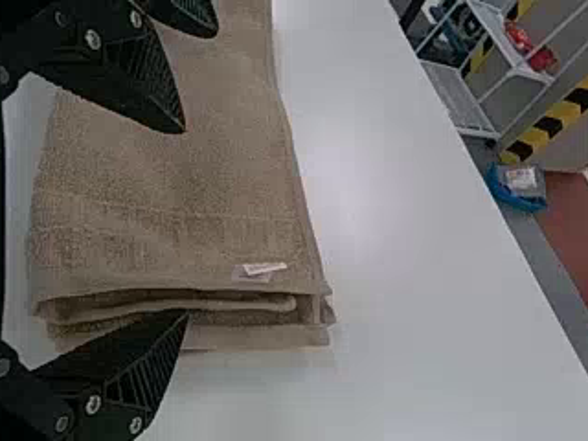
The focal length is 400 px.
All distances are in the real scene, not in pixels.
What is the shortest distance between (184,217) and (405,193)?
22.7 centimetres

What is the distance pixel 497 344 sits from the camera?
1.092 ft

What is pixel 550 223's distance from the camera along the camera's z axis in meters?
2.003

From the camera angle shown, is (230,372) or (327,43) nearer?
(230,372)

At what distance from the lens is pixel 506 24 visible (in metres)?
1.836

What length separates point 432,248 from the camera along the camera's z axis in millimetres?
371

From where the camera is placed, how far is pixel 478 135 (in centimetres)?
204.7

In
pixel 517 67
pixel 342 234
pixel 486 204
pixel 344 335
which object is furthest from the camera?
pixel 517 67

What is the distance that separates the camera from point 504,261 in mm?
397

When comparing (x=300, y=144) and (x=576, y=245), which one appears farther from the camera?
(x=576, y=245)

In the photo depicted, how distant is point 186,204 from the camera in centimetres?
27.7

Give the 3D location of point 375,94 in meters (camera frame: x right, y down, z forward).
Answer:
(0.101, -0.154, 0.479)

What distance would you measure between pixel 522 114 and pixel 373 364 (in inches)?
84.87

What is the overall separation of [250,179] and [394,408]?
19.5 cm

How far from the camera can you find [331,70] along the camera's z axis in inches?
18.63

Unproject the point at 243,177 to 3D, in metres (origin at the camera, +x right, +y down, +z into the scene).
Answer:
(-0.037, -0.032, 0.305)

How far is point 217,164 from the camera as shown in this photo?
302mm

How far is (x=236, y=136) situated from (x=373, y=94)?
228mm

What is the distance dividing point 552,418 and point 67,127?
42.6 cm

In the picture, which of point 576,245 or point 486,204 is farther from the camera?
point 576,245

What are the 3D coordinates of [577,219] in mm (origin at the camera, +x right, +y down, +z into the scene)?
(1651, -5, 2142)

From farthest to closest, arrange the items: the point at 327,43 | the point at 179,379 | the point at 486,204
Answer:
1. the point at 327,43
2. the point at 486,204
3. the point at 179,379

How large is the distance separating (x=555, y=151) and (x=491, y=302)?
2.226 m
